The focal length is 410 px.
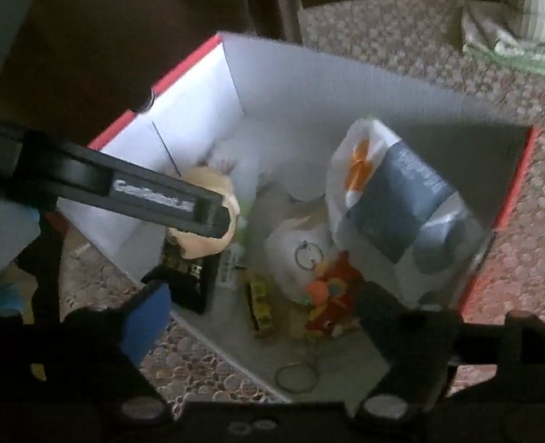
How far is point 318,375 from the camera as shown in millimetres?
271

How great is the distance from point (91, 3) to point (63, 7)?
0.331m

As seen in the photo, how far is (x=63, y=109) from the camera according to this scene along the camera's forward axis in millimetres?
1514

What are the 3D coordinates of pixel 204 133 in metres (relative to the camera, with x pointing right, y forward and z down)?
(-0.066, 0.393, -0.085)

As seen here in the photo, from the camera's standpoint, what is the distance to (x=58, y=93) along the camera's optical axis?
1.600 metres

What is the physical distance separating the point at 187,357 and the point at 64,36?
2.300 meters

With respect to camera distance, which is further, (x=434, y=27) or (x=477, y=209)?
(x=434, y=27)

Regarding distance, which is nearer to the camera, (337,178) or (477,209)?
(337,178)

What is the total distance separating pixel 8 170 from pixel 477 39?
506 millimetres

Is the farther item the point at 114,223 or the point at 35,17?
the point at 35,17

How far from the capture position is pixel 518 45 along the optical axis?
40.5cm

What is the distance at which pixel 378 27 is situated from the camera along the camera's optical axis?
1.611ft

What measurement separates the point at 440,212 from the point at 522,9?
1.170ft

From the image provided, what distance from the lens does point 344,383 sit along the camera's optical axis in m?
0.264

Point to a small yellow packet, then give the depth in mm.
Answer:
[261, 302], 288 mm

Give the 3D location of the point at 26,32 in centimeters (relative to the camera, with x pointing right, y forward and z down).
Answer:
(-165.5, 220.0, -123.7)

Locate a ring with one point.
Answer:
(309, 256)

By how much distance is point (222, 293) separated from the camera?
31.0 cm

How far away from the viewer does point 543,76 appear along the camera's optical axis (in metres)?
0.390
